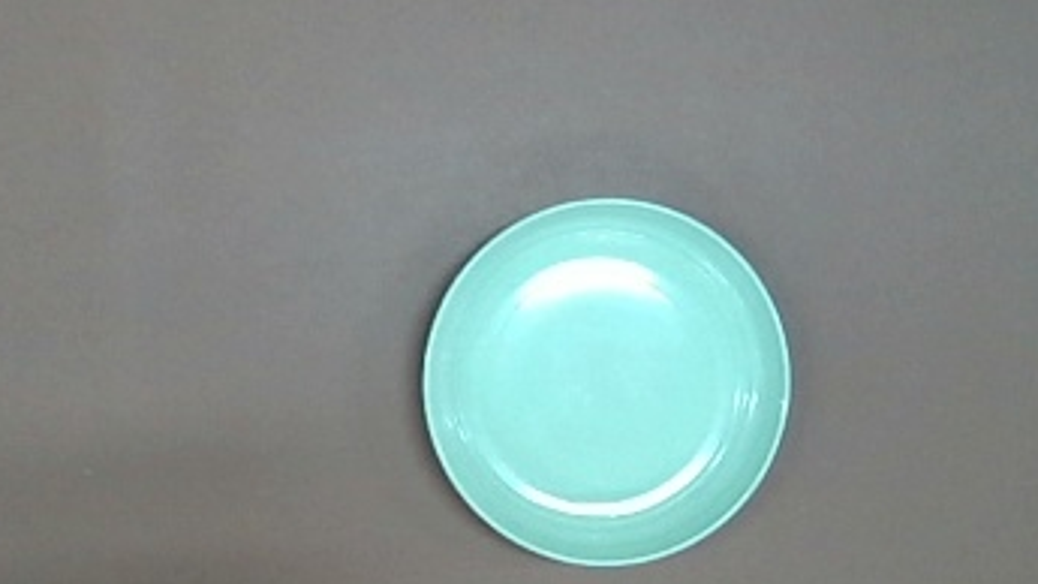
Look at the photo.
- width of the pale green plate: 19.6 cm
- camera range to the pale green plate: 64.2 cm
